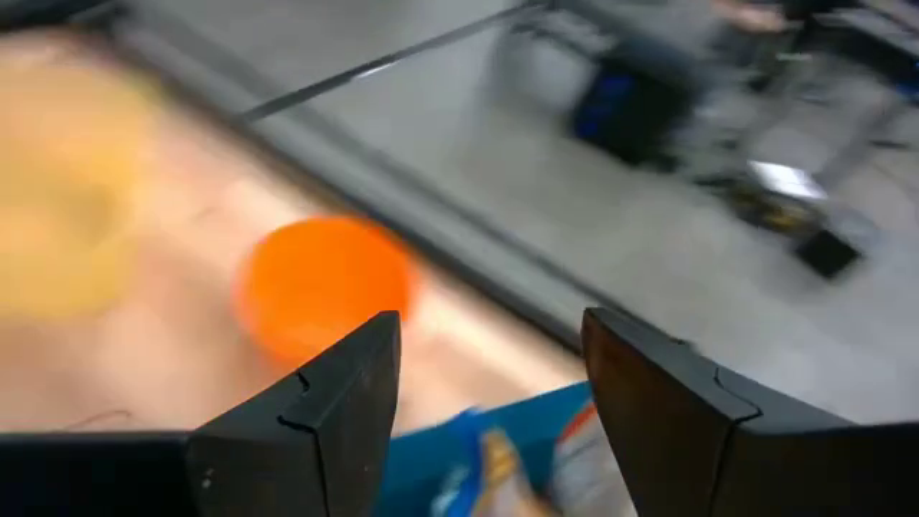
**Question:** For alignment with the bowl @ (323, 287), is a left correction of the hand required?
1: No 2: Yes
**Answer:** 2

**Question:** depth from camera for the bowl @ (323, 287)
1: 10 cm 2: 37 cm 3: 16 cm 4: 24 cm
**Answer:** 2

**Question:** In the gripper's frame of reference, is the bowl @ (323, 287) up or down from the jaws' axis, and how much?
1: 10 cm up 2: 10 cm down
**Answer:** 2

